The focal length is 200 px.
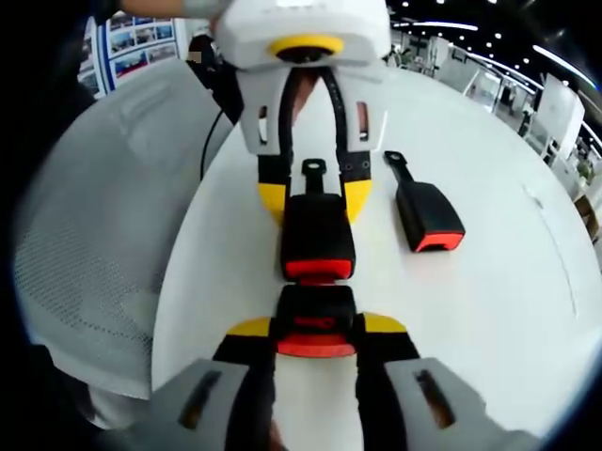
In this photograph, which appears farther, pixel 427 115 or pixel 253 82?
pixel 427 115

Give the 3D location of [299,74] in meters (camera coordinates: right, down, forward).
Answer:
(-0.006, -0.099, 0.099)

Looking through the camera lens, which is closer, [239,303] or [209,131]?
[239,303]

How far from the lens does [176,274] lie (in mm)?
148

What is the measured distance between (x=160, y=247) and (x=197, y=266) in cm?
8.0

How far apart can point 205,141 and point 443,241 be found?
34.6cm

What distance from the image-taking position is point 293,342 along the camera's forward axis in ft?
0.325

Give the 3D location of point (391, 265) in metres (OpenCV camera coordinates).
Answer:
(0.067, 0.029, 0.148)

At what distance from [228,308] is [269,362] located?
0.077 metres

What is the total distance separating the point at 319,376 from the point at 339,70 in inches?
7.25

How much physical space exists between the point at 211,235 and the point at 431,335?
206mm

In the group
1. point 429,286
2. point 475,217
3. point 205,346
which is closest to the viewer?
point 205,346

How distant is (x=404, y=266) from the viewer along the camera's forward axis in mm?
146

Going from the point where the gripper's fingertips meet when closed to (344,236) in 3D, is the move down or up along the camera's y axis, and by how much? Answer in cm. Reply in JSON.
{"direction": "up", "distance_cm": 5.7}

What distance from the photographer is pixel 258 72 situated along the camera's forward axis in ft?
0.285

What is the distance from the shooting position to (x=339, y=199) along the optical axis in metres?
0.159

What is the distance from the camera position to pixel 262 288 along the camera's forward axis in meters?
0.142

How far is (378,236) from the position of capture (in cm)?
16.5

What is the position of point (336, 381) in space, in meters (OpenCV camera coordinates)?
(0.018, 0.099, 0.099)

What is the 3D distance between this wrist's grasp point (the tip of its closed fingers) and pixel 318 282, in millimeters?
26

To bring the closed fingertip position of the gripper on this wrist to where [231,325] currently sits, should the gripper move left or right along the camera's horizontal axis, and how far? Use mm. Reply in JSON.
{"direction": "left", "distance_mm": 59}

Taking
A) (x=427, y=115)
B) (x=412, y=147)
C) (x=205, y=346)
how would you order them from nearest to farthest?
1. (x=205, y=346)
2. (x=412, y=147)
3. (x=427, y=115)

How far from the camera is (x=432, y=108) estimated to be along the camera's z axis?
0.403m

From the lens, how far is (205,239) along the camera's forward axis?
17.0cm

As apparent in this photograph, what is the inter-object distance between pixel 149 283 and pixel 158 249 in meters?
0.043

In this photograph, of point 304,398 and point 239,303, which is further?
point 239,303

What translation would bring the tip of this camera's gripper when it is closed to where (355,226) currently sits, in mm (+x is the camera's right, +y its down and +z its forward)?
(37, -63, 46)
